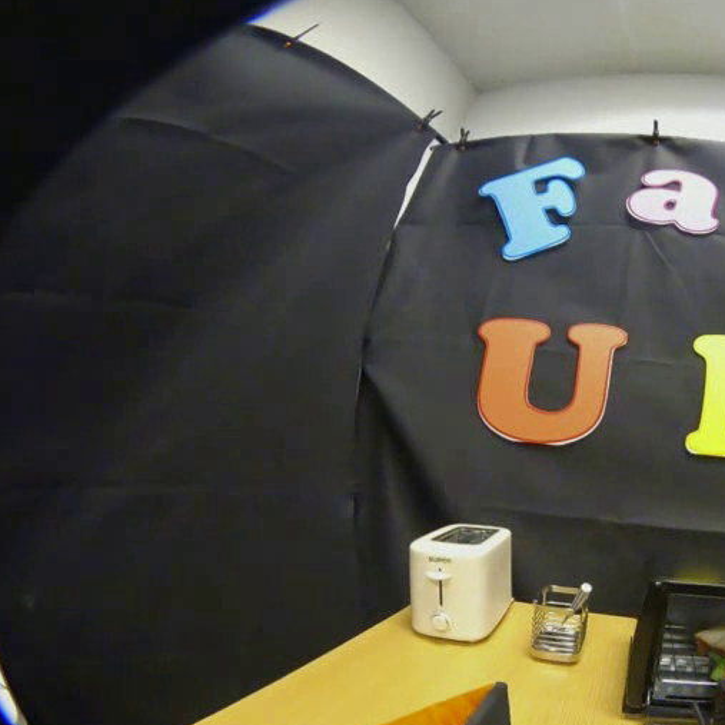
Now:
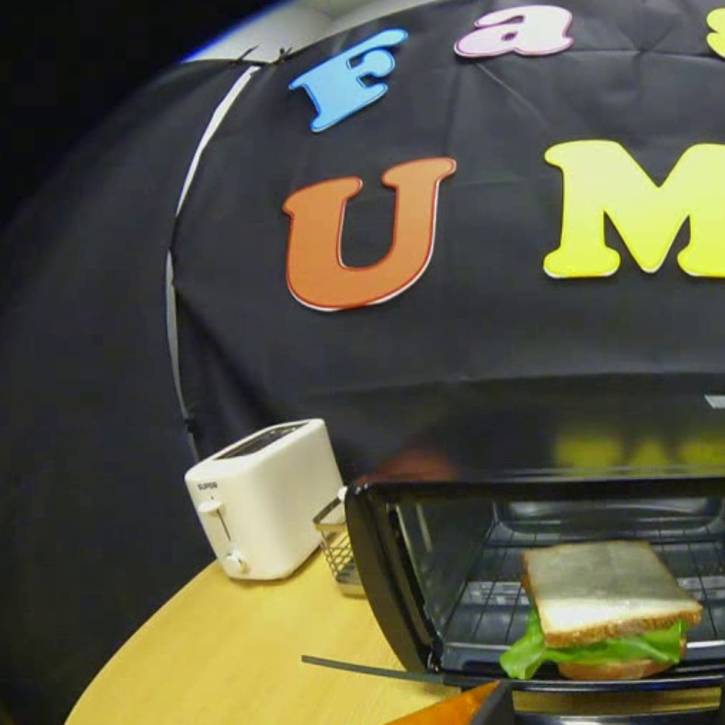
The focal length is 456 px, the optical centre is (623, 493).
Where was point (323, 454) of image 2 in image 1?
[508, 556]
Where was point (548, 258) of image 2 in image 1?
[689, 437]
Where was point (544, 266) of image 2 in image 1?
[685, 443]
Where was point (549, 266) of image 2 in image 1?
[689, 444]
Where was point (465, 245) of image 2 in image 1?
[627, 410]
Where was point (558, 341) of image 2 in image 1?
[691, 501]
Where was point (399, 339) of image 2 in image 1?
[570, 478]
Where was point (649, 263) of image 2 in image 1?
out of view
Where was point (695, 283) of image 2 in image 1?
out of view
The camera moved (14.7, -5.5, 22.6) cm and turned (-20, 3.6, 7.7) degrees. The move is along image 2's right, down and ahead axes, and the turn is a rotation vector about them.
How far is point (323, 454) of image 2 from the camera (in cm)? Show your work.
Match in image 1: (508, 556)
Lens distortion: too large to triangulate
Depth by eye: about 50.9 cm
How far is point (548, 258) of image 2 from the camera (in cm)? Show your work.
Match in image 1: (689, 437)
Lens distortion: too large to triangulate
Depth by eye: about 54.9 cm
